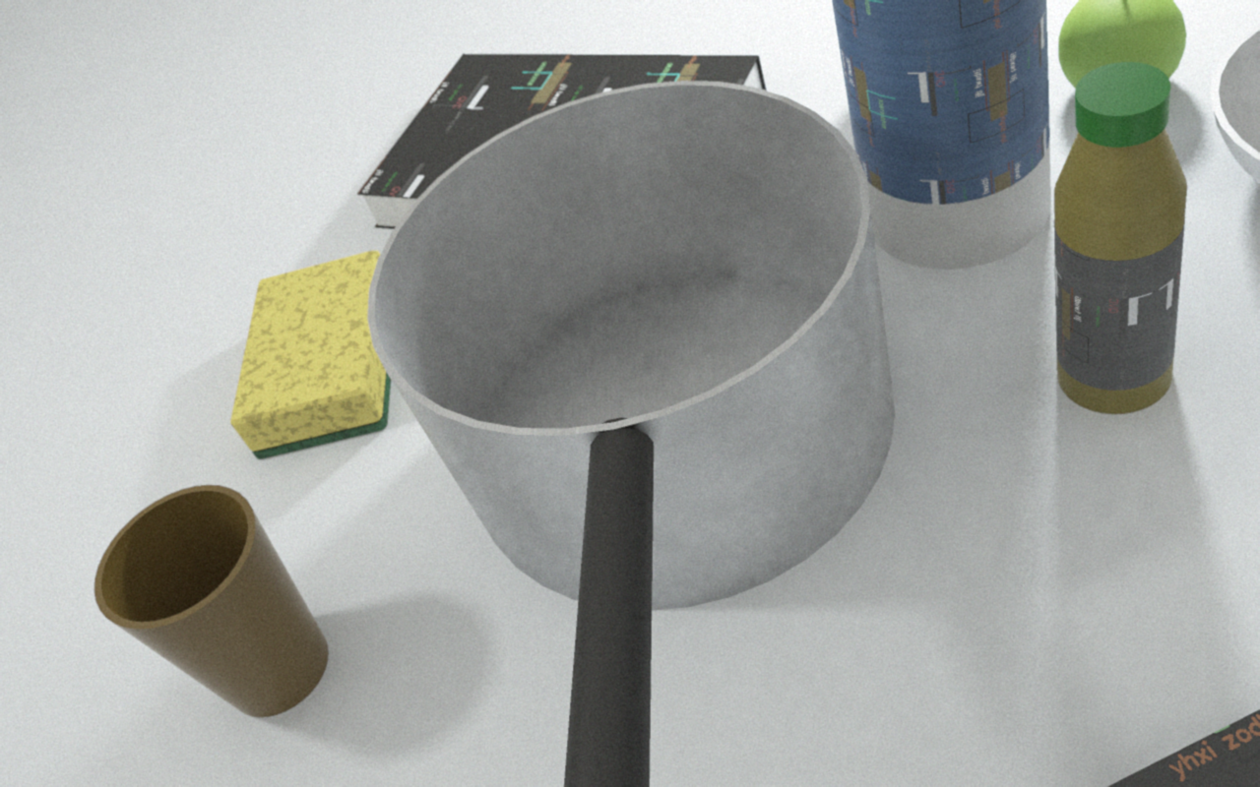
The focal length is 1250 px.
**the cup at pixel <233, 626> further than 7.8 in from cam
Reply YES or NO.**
YES

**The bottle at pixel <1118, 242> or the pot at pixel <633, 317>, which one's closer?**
Going with the bottle.

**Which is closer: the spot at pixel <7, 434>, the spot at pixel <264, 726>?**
I'd say the spot at pixel <264, 726>.

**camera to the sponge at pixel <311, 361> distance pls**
That's 24.3 in.

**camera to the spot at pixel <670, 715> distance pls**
The camera is 18.5 in from the spot at pixel <670, 715>.

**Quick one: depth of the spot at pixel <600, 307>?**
24.7 in from the camera.

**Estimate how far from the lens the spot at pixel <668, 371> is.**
23.0 in.

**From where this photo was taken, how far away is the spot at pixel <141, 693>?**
Roughly 21.4 in from the viewpoint.

